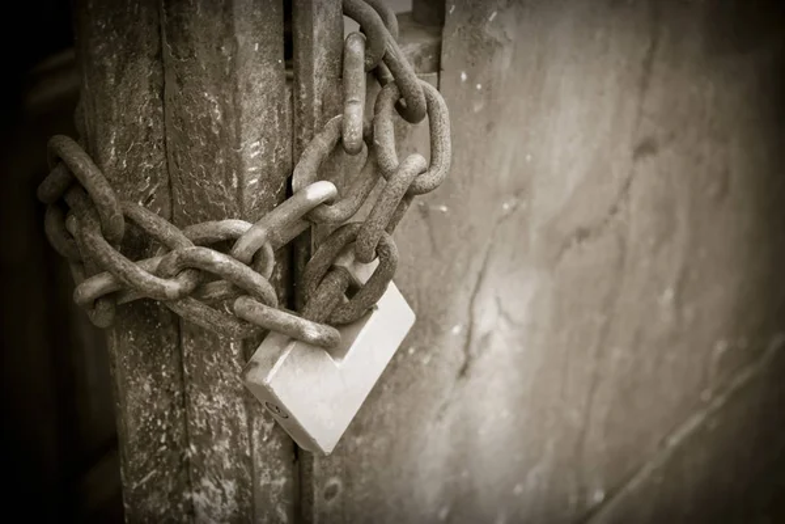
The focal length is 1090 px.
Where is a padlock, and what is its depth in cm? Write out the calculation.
Position in the image: (330, 374)
Edge pixels: (275, 417), (406, 301)
Size in the image = sqrt((406 - 275)^2 + (417 - 301)^2) = 175 px
True size: about 6.2 cm
Depth = focal length * true size / size in the image = 1090 * 6.2 / 175 = 38.6 cm
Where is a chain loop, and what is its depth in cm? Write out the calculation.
Position in the image: (124, 263)
Edge pixels: (66, 201), (186, 294)
Size in the image = sqrt((186 - 66)^2 + (294 - 201)^2) = 152 px
True size: about 4.9 cm
Depth = focal length * true size / size in the image = 1090 * 4.9 / 152 = 35.1 cm
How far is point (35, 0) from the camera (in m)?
0.428
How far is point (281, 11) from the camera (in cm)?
37.6
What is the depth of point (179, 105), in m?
0.382
